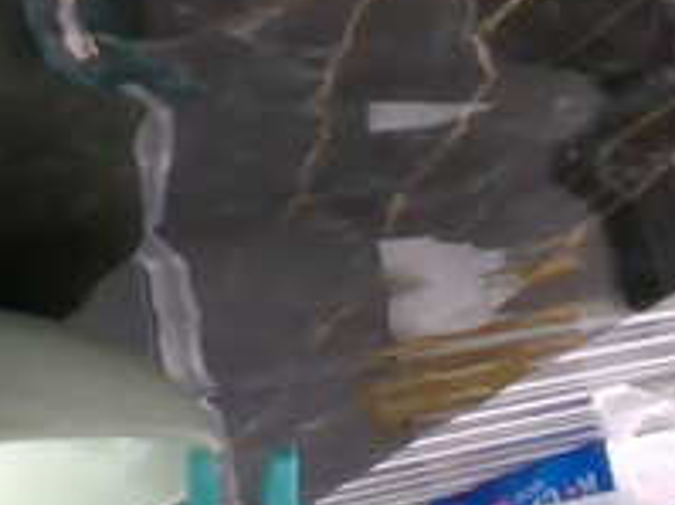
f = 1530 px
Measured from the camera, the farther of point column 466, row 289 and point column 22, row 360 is point column 466, row 289.
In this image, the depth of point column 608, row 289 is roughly 38 cm.
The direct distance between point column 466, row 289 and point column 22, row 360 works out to 14 cm.
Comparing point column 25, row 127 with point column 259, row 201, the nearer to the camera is point column 25, row 127.
